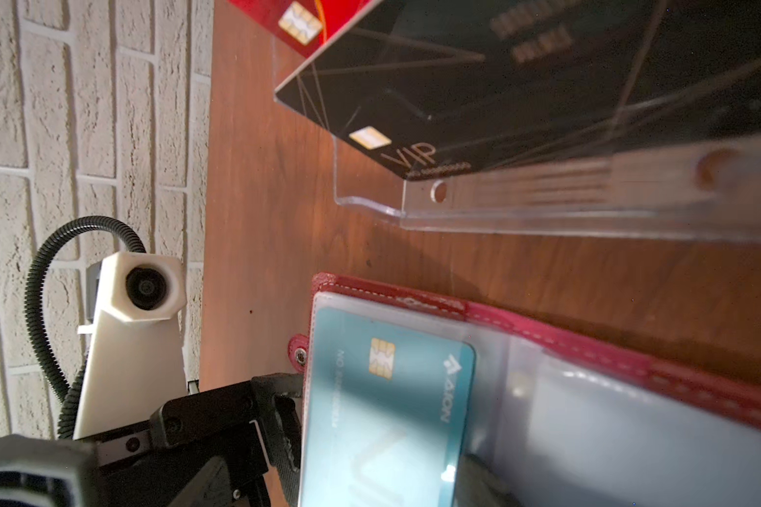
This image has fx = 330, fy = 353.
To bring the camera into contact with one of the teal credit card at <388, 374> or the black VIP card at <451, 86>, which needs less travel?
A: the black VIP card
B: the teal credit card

A

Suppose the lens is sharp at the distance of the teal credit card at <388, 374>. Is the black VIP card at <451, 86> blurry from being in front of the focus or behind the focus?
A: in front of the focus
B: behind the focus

A

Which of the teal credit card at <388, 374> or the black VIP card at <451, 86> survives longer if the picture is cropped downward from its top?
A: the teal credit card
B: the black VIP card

A

